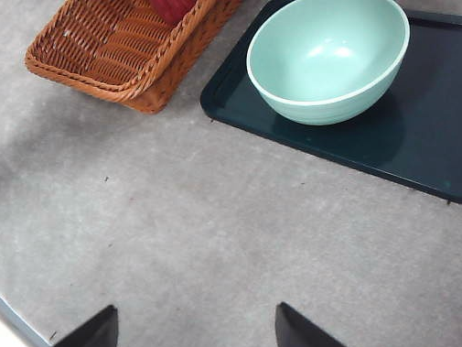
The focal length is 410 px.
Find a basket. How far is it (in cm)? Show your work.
Pixel: (124, 46)
Edges: (25, 56), (198, 56)
Apparent size = 198 - 25 = 173 px
Actual size ≈ 19.3 cm
Distance from the camera = focal length · actual size / apparent size = 410 · 19.3 / 173 = 45.7 cm
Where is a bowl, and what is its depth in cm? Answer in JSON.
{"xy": [328, 59], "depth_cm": 37.1}
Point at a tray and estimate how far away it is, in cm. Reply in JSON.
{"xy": [417, 137], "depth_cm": 31.7}
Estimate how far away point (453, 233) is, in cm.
28.1
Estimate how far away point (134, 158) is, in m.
0.422
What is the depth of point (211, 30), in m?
0.444
